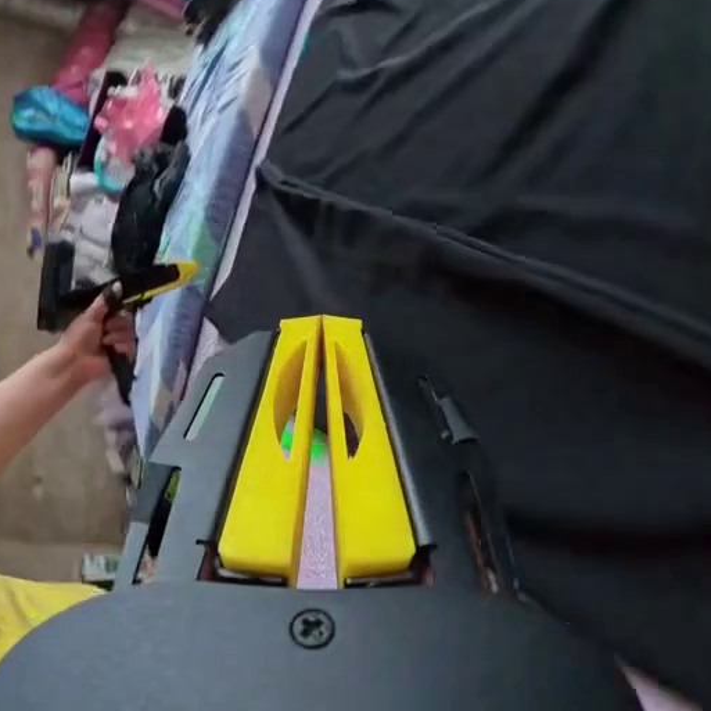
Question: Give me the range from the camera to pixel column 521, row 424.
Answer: Roughly 18.8 centimeters

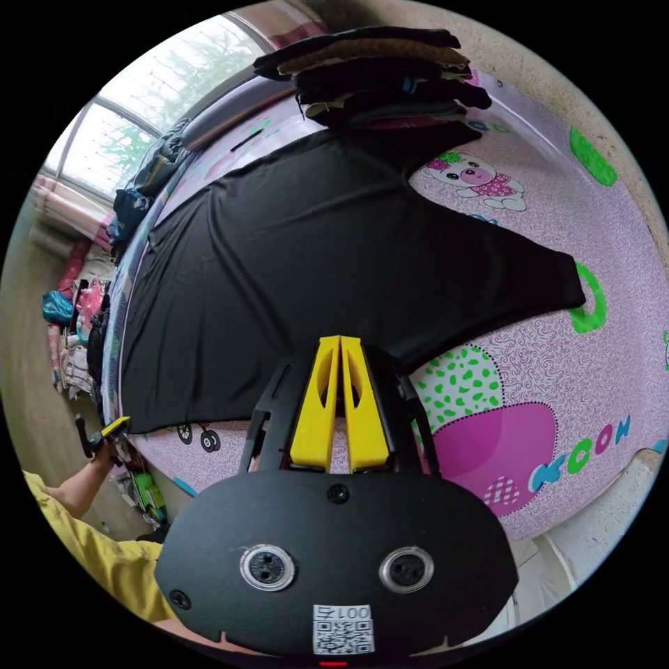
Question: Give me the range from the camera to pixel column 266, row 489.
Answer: Roughly 4.3 centimeters

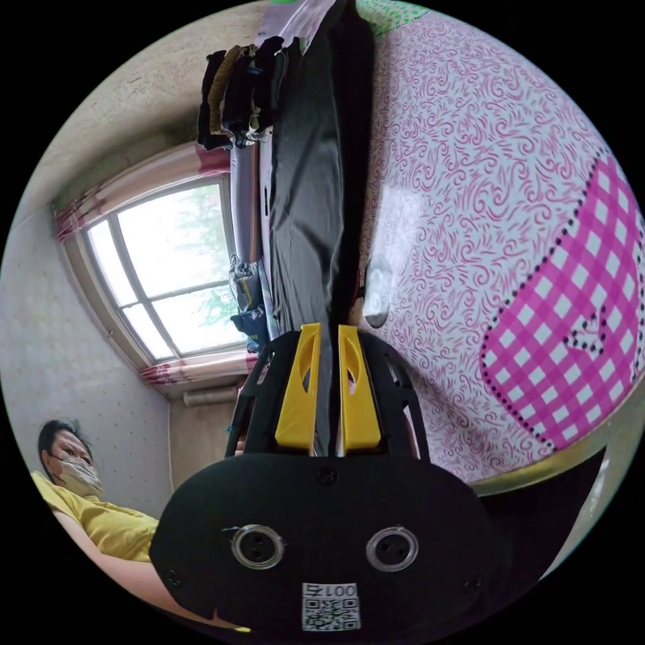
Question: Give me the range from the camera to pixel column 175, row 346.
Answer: Roughly 232.0 centimeters

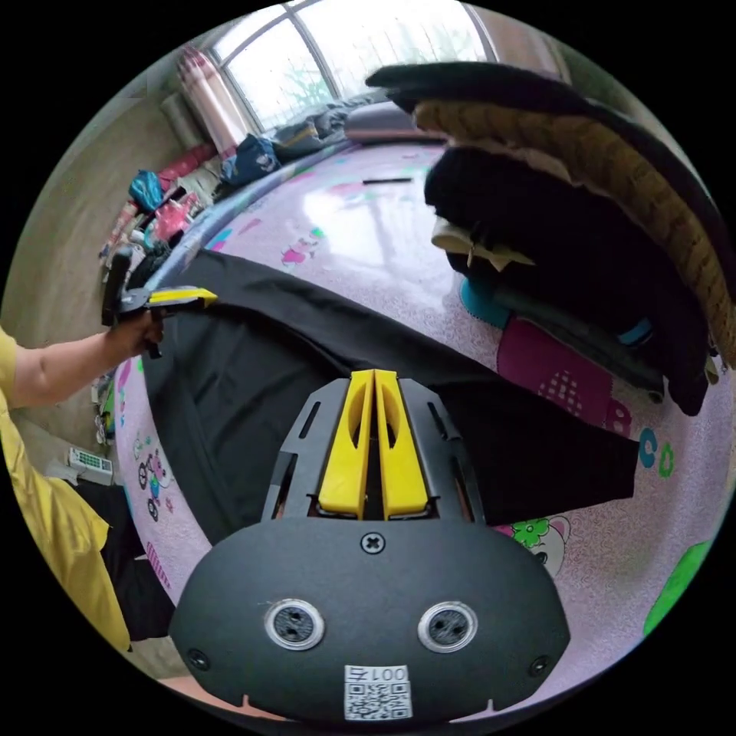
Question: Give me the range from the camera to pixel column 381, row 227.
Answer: Roughly 32.5 centimeters

